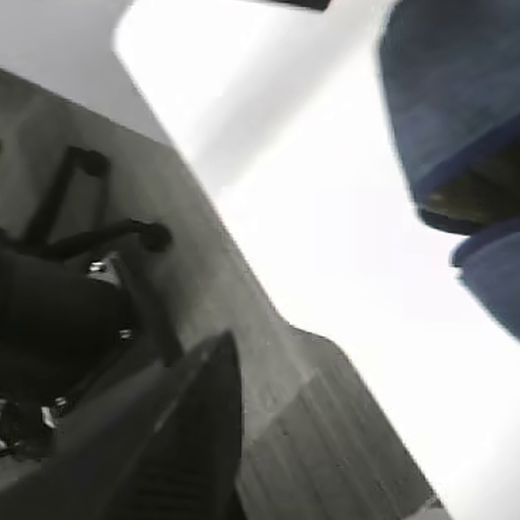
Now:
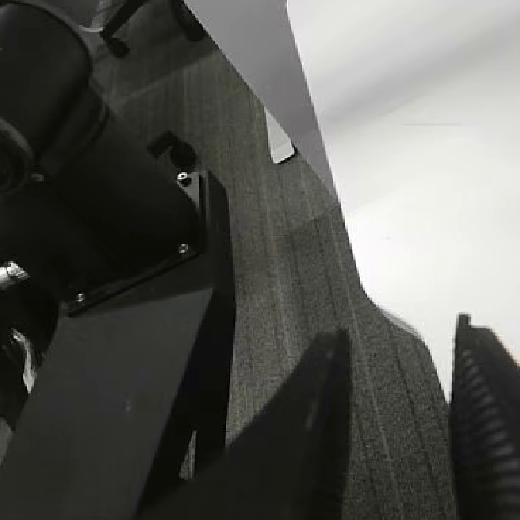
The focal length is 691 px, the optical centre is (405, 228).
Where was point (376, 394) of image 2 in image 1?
hidden
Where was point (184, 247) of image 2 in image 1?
[125, 332]
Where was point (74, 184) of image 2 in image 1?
[11, 330]
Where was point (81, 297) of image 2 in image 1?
[61, 400]
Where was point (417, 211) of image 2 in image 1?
[301, 231]
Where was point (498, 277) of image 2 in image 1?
[376, 276]
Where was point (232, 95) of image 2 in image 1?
hidden
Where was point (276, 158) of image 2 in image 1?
hidden
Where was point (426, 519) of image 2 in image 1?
hidden
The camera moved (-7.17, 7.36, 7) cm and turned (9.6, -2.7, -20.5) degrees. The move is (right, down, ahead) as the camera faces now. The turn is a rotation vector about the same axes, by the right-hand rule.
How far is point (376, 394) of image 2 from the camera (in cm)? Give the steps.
In image 1: hidden, so can't triangulate
Depth ≈ 121.3 cm
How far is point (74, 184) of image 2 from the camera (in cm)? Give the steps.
In image 1: (11, 330)
Lens distortion: small
Without the rotation = (11, 330) rotated by (-9.6, 2.7, 20.5) degrees = (14, 304)
Shift in y = 304 - 184 = 120 px
Pixels from centre = 304 - 228 = 76 px
Depth = (focal length · move down - pixels from centre · move ahead) / shift = (691 · 7.36 - 76 · 7) / 120 = (5085.76 - 532) / 120 = 4553.76 / 120 = 37.9 cm
